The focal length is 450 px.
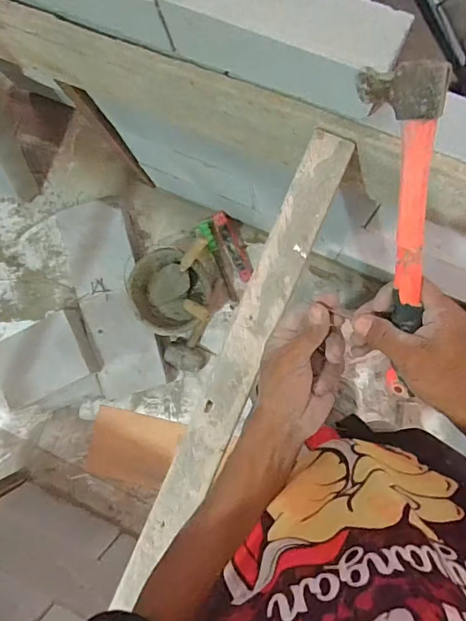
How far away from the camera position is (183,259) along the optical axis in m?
1.21

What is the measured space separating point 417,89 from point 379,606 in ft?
0.97

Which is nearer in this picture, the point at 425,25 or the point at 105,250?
the point at 425,25

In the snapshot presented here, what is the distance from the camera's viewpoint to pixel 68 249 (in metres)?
1.39

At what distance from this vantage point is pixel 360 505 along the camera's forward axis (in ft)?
1.07

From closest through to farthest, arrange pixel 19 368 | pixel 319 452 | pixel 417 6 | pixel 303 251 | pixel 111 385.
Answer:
pixel 319 452
pixel 303 251
pixel 417 6
pixel 19 368
pixel 111 385

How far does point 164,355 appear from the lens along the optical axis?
1.33 m

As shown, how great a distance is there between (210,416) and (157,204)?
99.2 centimetres

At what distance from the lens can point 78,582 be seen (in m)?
1.01

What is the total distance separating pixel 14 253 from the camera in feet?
4.71

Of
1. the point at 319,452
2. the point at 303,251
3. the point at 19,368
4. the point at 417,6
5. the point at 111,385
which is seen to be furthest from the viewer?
the point at 111,385

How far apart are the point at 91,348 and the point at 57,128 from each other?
2.258 feet

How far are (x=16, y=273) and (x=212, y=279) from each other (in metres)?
0.63

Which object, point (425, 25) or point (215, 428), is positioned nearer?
point (215, 428)

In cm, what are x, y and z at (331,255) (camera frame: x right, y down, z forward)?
(28.5, -15.7, 129.3)

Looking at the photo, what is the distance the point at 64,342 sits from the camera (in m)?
1.26

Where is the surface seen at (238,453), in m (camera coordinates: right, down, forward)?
(0.005, 0.128, 0.401)

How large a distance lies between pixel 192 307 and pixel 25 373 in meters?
0.48

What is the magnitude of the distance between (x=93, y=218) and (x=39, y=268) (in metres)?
0.25

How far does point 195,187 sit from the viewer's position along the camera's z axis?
1234 mm

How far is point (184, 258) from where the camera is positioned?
1214 mm

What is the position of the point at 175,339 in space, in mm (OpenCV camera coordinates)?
(-171, 86, 1347)

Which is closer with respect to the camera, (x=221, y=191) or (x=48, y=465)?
(x=221, y=191)
